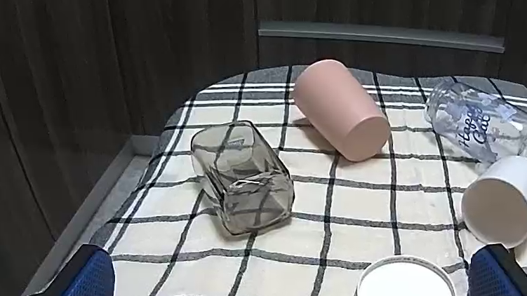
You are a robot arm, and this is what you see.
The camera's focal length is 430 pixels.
### Knock the pink cup located at column 332, row 101 into the white cup located at column 500, row 205: which way does the white cup located at column 500, row 205 go on camera, right or left?
right

### Which would survive longer if the image were gradually cropped from the left: the pink cup located at column 332, row 101 or the white cup located at column 500, row 205?
the white cup

### If a horizontal line sweeps down the photo from its top edge, which would it touch first, the white cup located at column 500, row 205 or the pink cup located at column 332, row 101?
the pink cup

